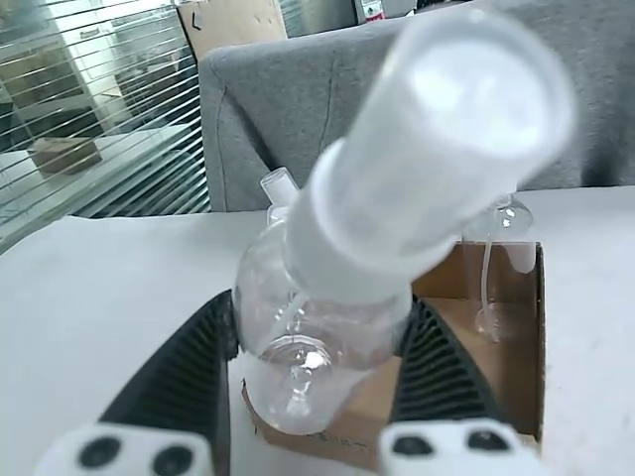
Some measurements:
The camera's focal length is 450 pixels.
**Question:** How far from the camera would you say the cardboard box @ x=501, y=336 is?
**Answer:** 31.6 cm.

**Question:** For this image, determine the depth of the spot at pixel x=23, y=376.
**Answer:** 41.2 cm.

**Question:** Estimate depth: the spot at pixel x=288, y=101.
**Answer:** 47.2 cm.

